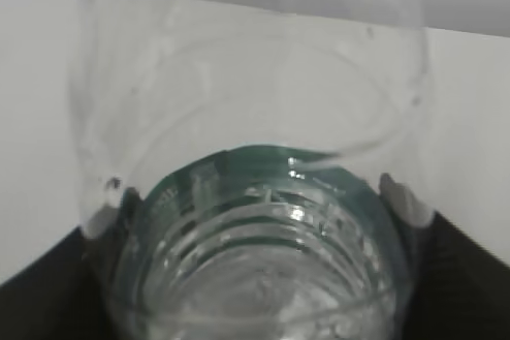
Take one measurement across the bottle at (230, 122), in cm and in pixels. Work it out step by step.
Real span ≈ 18.3 cm
Endpoints: (73, 122), (426, 122)
Span in the image = 426 - 73 = 353 px
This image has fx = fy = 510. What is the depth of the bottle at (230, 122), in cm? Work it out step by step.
Depth = focal length × real span / span in the image = 510 × 18.3 / 353 = 26.4 cm
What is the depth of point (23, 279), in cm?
8.1
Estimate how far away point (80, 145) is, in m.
0.261
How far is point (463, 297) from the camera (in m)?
0.074
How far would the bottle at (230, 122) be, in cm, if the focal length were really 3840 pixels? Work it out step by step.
Depth = focal length × real span / span in the image = 3840 × 18.3 / 353 = 199.1 cm
